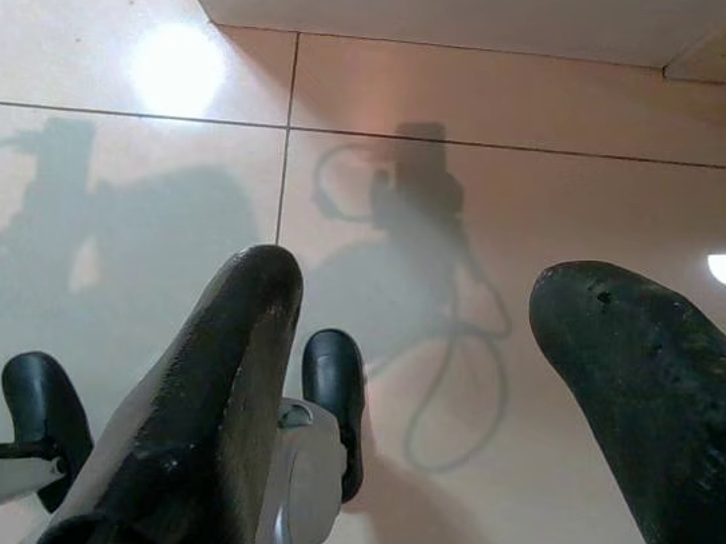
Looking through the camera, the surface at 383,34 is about 24.8 inches away.
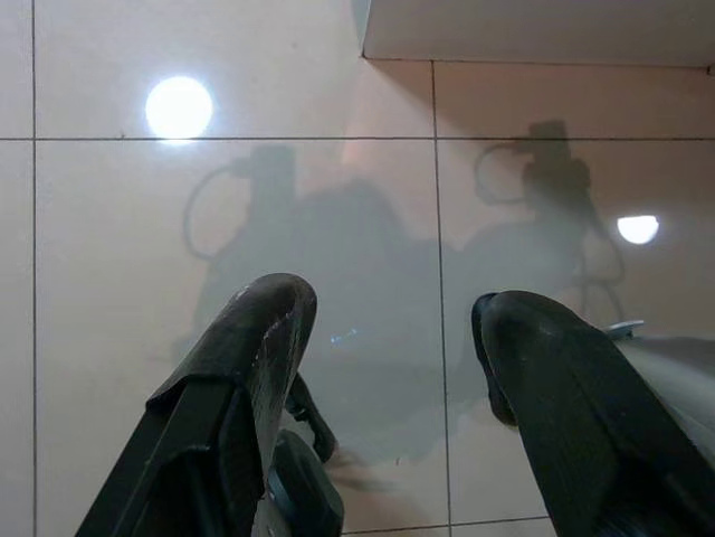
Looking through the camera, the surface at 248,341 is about 2.8 inches away.
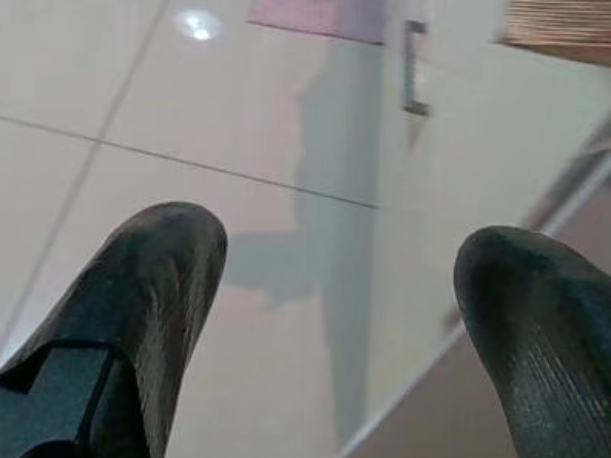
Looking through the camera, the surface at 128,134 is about 40.5 inches away.
